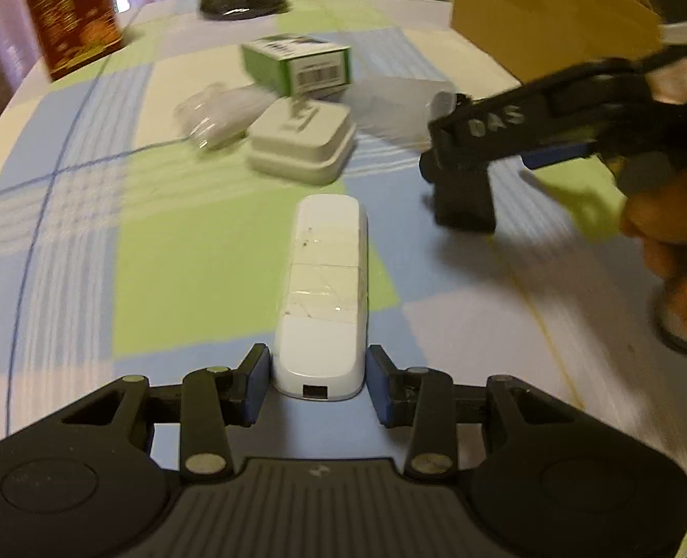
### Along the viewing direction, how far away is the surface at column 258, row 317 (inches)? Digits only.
7.2

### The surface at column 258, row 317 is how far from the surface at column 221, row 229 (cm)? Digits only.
6.2

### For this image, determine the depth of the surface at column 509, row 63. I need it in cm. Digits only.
34.7

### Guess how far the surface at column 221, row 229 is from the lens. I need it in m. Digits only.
0.212

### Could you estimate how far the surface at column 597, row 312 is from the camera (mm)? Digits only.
191

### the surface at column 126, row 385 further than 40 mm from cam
Yep.

